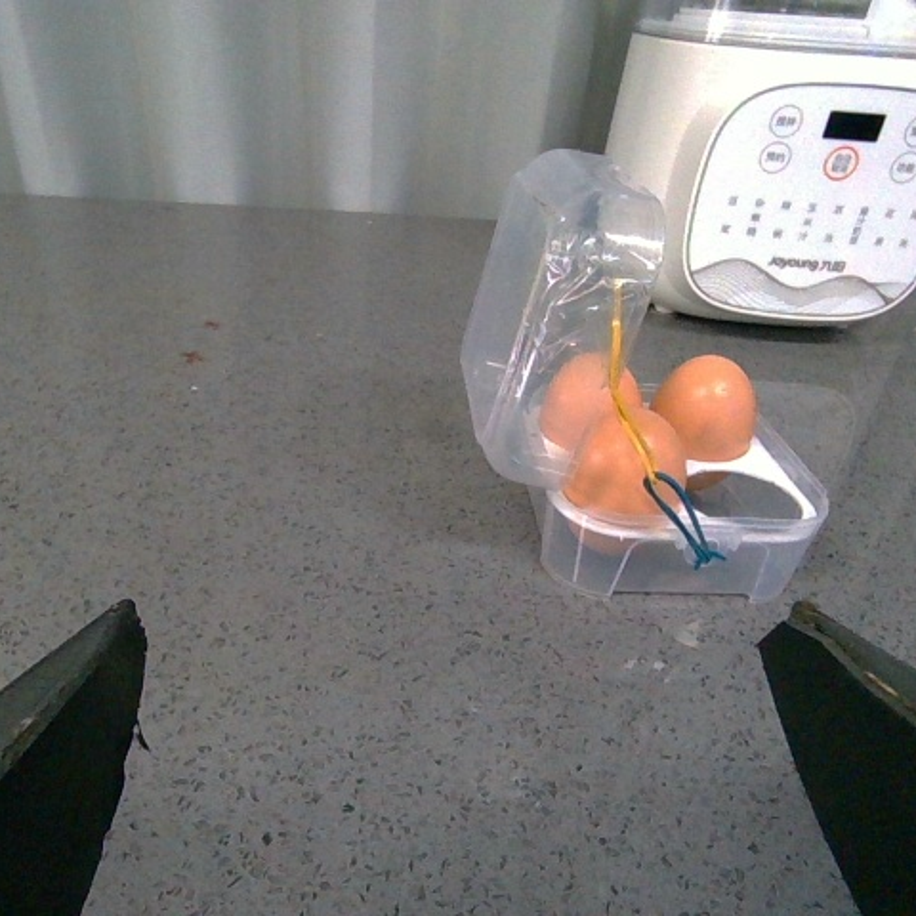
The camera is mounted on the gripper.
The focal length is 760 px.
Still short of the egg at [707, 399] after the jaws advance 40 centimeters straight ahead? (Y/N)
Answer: N
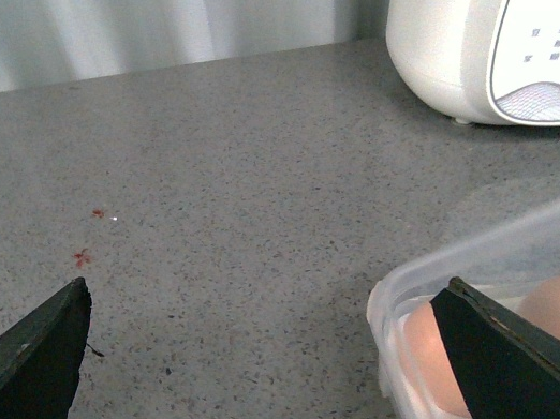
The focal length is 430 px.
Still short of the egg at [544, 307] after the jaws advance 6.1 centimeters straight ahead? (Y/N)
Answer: N
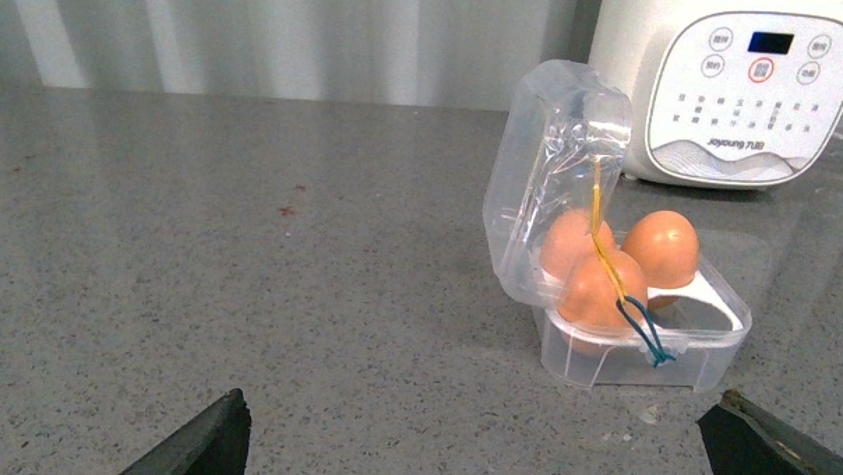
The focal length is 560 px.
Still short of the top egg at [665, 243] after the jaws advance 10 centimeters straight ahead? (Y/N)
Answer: Y
